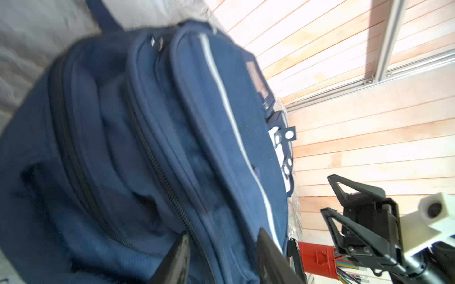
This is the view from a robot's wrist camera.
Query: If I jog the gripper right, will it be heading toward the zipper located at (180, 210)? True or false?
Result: false
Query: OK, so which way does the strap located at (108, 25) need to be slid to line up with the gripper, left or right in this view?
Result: right
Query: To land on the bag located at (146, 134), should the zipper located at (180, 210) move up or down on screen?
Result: up
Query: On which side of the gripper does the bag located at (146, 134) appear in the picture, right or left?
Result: left
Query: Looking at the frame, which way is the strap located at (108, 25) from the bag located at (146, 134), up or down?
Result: up
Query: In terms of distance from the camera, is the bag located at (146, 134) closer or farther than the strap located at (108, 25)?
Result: closer
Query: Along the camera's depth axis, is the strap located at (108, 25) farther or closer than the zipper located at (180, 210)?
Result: farther
